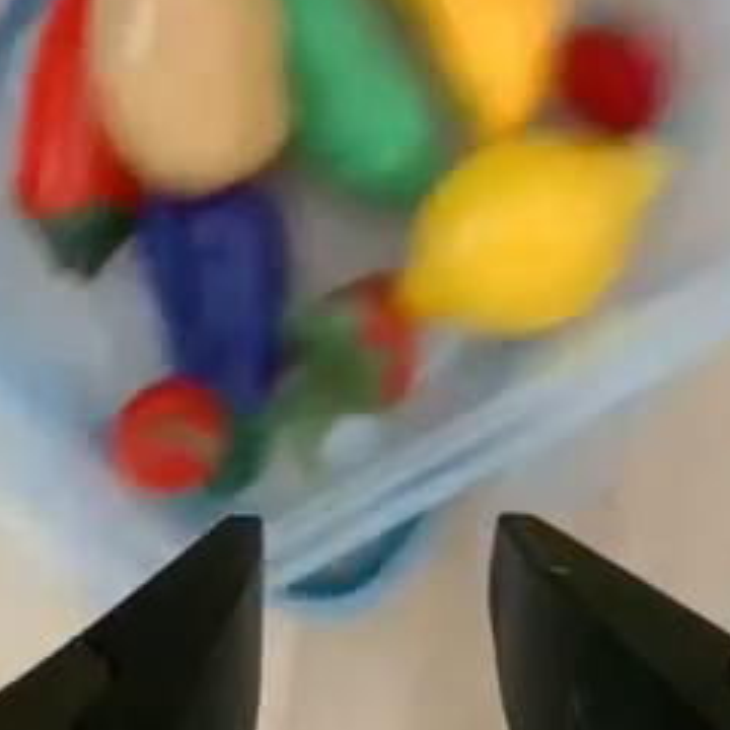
(1) If a caption for this image read 'the yellow lemon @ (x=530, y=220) is on the right, the red pepper @ (x=77, y=180) is on the left', would the caption contain an error?
Solution: no
(2) Dragging the purple eggplant to the right in the image: toward the centre or away from the centre?
Solution: toward the centre
(3) After an up-down flip of the picture, where would the yellow lemon sit relative to the purple eggplant: left or right?
Solution: right
(4) Of the two upright gridlines in a rule-of-thirds overlay, which one, left or right, is more distant from the red pepper @ (x=77, y=180)?
Solution: right
